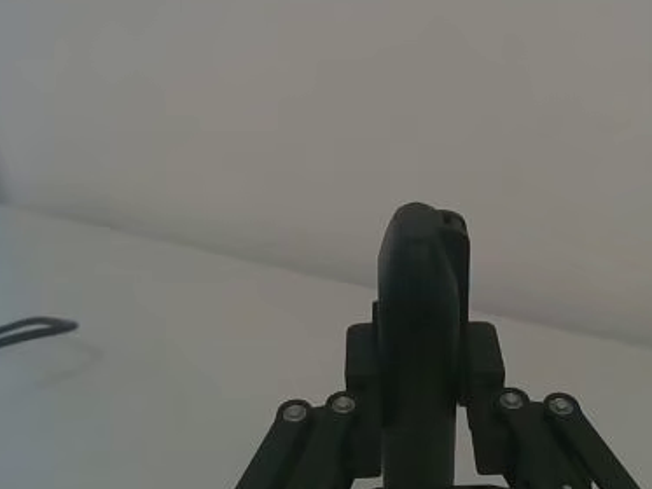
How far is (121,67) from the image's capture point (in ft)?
1.844

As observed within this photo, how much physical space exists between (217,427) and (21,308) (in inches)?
8.75

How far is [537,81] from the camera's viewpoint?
1.243 feet

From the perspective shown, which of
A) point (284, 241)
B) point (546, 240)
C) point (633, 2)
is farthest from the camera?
point (284, 241)

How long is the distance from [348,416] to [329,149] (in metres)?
0.352

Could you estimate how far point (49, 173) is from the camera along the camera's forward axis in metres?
0.679

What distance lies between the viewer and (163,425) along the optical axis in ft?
1.220

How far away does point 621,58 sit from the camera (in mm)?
348

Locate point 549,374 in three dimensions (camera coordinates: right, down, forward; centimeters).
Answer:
(12.3, 7.2, 37.2)

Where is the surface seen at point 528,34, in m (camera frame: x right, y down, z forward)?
(0.114, -0.118, 0.371)

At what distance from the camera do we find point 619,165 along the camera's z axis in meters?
0.374

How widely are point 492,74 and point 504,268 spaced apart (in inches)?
5.05

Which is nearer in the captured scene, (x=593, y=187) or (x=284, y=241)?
(x=593, y=187)

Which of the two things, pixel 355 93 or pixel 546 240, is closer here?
pixel 546 240

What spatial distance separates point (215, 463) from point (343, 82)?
24.8cm

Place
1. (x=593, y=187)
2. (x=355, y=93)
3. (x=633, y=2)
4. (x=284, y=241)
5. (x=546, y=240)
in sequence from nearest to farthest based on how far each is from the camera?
(x=633, y=2) < (x=593, y=187) < (x=546, y=240) < (x=355, y=93) < (x=284, y=241)

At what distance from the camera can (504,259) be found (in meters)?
0.442

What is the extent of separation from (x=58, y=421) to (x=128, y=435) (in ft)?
0.151

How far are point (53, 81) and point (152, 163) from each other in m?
0.123

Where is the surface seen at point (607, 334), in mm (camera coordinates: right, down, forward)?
(177, 57, 422)

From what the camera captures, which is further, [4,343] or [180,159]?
[180,159]

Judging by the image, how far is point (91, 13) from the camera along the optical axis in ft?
1.819

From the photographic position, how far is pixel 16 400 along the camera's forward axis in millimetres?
409
